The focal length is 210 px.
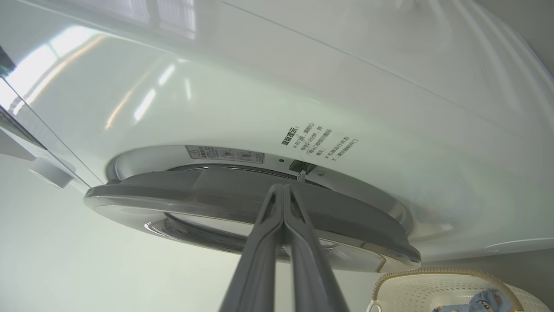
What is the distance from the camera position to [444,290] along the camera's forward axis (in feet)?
1.394

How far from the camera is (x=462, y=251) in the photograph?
323mm

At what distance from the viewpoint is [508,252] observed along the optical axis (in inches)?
12.24

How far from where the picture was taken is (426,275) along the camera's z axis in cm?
39.8

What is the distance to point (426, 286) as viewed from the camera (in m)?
0.438

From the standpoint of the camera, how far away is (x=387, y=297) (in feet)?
1.536

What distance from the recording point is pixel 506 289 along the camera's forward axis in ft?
0.891
